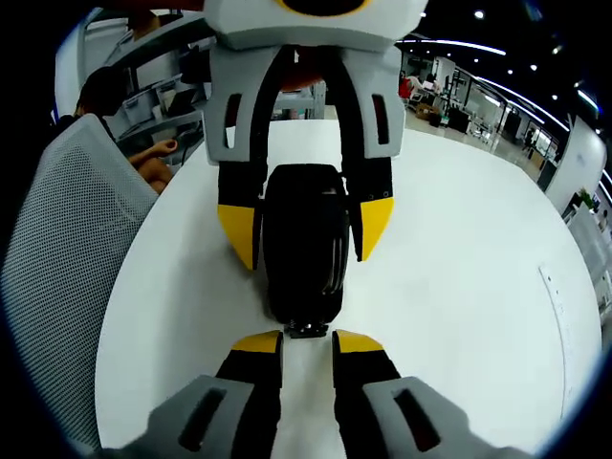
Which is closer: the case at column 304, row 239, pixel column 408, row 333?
the case at column 304, row 239
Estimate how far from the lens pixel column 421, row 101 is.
3.208 metres
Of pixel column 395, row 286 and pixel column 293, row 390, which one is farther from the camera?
pixel column 395, row 286
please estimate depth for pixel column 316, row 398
0.097 metres
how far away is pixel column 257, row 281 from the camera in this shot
0.153 metres
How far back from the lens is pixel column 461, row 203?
0.231 metres
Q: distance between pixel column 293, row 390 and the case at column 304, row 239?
0.097 metres
